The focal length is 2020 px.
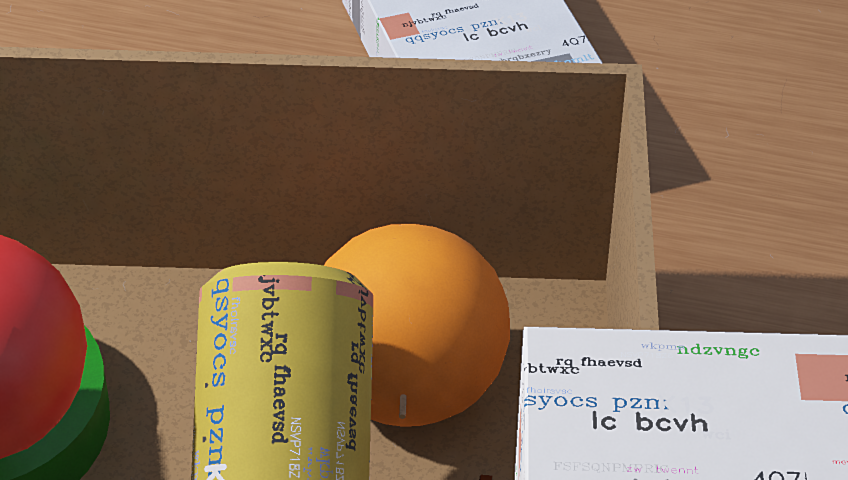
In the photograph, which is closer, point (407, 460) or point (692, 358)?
point (692, 358)

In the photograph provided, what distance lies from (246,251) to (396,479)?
5.29 inches

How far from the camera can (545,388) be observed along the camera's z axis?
0.443 meters

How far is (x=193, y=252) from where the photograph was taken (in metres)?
0.877

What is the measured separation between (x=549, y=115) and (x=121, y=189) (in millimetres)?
185

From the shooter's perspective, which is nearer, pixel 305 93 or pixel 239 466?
pixel 239 466

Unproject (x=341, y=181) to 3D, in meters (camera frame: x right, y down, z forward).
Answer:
(-0.035, -0.024, 0.844)

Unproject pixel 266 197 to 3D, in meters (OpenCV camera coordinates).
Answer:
(-0.067, -0.018, 0.852)

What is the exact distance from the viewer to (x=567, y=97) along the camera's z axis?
807mm

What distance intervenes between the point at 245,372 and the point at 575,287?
227 millimetres

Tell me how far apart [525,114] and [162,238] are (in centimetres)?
17.2

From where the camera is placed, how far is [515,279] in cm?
88.0

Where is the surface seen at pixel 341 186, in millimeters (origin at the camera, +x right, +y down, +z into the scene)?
(-35, -22, 846)

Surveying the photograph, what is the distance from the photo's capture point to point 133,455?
80.9 cm

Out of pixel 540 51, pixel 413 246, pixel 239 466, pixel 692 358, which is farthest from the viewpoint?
pixel 540 51

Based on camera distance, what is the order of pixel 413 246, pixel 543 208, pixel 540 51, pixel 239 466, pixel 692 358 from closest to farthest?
pixel 692 358
pixel 239 466
pixel 413 246
pixel 543 208
pixel 540 51

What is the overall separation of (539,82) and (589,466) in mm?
391

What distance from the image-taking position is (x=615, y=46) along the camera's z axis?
1.000 m

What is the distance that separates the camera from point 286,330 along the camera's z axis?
27.21 inches

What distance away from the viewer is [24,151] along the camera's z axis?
0.839 metres

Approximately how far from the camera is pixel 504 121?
2.682 ft

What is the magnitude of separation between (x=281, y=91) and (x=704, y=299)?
209 mm

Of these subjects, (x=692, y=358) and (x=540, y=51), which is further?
(x=540, y=51)
